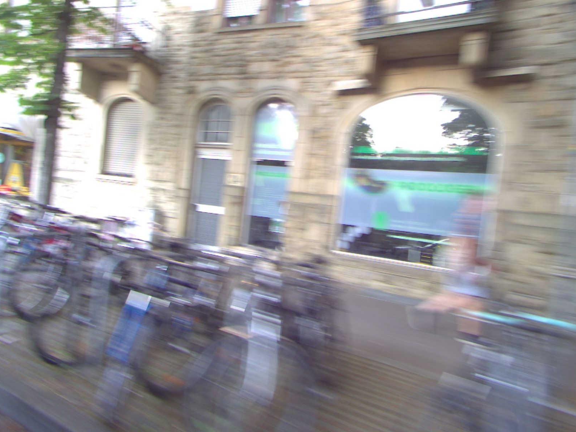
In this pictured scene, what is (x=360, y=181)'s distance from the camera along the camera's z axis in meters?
7.04

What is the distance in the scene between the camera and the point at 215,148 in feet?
28.9

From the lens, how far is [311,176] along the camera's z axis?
7.58 m

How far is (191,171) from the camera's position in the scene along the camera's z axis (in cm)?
898

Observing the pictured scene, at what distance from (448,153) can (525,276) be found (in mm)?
2331

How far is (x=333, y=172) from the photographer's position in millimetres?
7349

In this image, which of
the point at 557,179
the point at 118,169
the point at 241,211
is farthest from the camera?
the point at 118,169

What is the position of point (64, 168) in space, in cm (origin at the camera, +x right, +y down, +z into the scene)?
(-615, -126, 1016)

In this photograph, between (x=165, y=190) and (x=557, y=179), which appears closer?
(x=557, y=179)

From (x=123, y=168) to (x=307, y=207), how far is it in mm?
5467

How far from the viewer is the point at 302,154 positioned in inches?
302

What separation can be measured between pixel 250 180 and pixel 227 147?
96cm

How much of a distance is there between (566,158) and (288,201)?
494 centimetres

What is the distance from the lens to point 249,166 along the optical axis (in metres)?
8.35

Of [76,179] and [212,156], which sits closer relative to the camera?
[212,156]

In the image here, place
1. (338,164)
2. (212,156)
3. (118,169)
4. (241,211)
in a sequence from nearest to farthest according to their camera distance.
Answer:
(338,164) → (241,211) → (212,156) → (118,169)

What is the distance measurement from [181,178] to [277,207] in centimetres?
264

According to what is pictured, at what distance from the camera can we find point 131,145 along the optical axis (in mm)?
9760

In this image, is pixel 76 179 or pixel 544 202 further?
pixel 76 179

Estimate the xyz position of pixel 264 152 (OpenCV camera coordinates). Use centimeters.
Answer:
(-53, -141, 827)

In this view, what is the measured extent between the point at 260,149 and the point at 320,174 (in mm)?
1694

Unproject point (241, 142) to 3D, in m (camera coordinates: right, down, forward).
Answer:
(-1.07, -1.62, 8.28)

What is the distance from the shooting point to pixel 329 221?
728 centimetres
